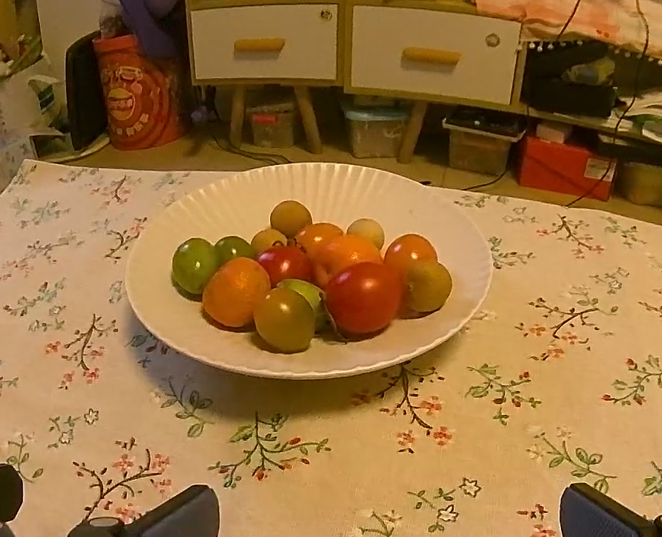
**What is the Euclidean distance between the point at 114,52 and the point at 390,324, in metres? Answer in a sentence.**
The direct distance between the point at 114,52 and the point at 390,324 works out to 1.340 m.

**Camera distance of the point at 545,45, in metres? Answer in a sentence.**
Relative to the camera, the point at 545,45 sits at a depth of 0.983 m.

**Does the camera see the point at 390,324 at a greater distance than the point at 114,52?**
No.

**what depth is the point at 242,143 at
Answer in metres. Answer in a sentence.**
The range from the camera to the point at 242,143 is 1.378 m.

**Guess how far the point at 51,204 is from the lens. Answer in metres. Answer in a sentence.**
Measured from the camera, the point at 51,204 is 0.463 m away.

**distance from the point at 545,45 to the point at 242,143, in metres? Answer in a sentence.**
distance from the point at 545,45 to the point at 242,143 is roughly 0.791 m

